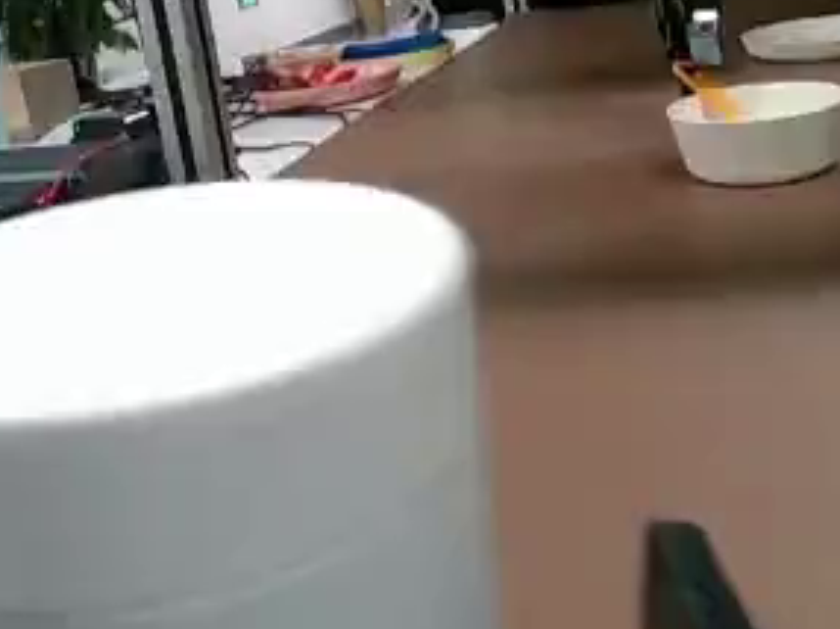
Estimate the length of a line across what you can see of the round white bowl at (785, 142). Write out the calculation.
True size ≈ 10.0 cm
Opposite edges: (676, 140), (837, 128)
Size in the image = √((837 − 676)² + (140 − 128)²) = 161 px
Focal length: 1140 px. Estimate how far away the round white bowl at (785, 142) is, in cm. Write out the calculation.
Depth = focal length × true size / size in the image = 1140 × 10.0 / 161 = 70.8 cm
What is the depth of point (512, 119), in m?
1.073
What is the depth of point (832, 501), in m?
0.369
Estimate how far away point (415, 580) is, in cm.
10.1
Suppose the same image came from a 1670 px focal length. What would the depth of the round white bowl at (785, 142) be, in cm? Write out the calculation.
Depth = focal length × true size / size in the image = 1670 × 10.0 / 161 = 103.7 cm
